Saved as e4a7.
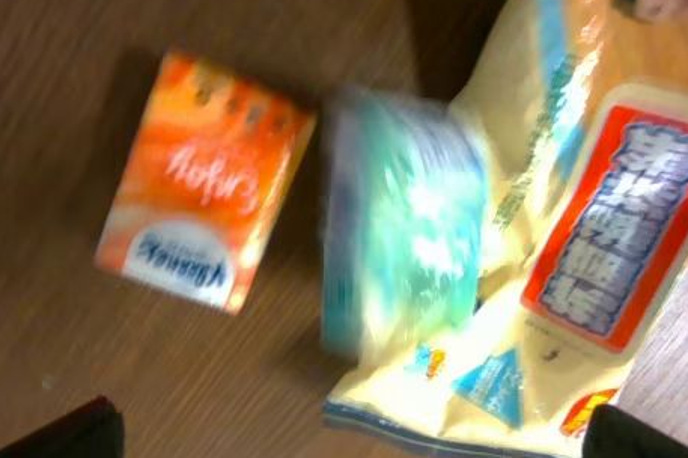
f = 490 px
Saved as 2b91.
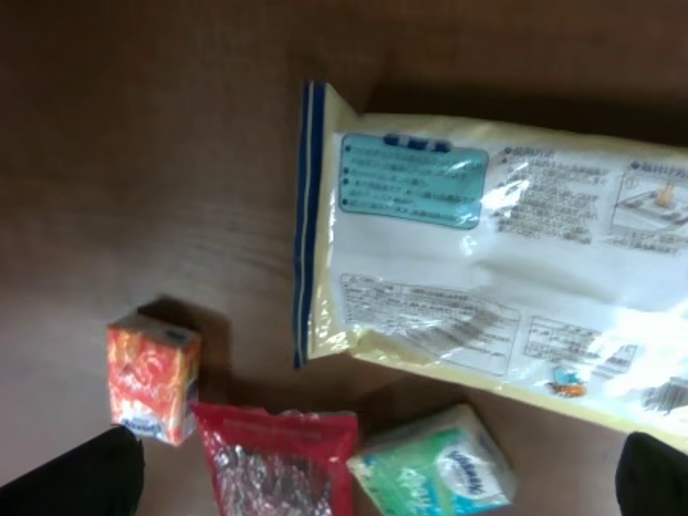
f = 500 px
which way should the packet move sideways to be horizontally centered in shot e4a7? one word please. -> right
